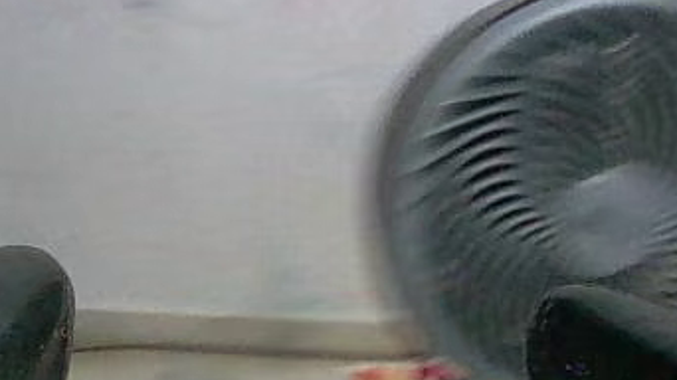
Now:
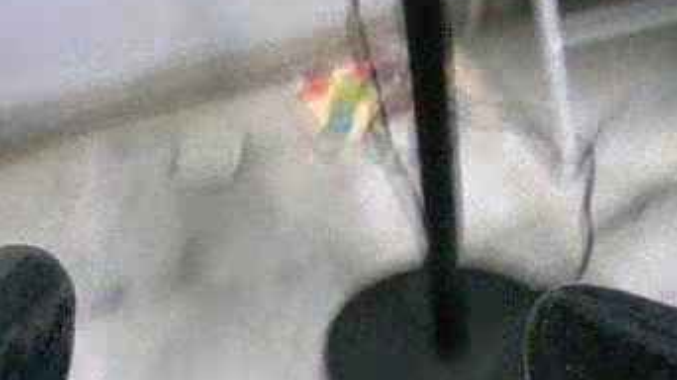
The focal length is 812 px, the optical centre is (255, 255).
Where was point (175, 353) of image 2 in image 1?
out of view
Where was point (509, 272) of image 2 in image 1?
out of view
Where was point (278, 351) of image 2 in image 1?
out of view
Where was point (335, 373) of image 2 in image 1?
out of view
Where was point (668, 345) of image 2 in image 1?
on the gripper
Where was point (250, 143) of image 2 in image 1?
out of view
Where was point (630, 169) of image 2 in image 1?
out of view
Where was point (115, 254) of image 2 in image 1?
out of view
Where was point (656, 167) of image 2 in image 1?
out of view
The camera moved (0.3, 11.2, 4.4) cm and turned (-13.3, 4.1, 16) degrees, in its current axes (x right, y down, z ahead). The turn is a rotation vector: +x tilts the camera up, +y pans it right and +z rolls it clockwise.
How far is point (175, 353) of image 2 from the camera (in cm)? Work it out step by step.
Match in image 1: out of view, so can't triangulate
Estimated depth ≈ 98.9 cm
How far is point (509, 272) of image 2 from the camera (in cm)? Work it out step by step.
Match in image 1: out of view, so can't triangulate
Estimated depth ≈ 96.4 cm
